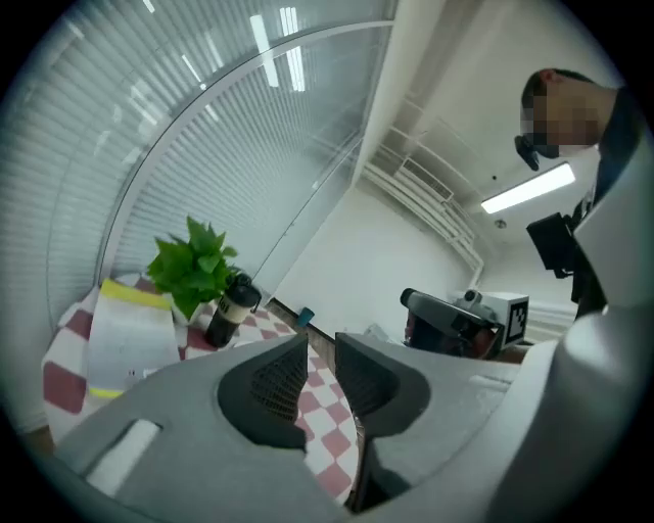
please estimate depth for the surface at (418, 169) 1812 millimeters
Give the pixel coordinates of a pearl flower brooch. can't see any pearl flower brooch
Find the dark cup and give the pixel. (230, 305)
Report the depth value at the green plant at pixel (194, 259). 247 millimeters
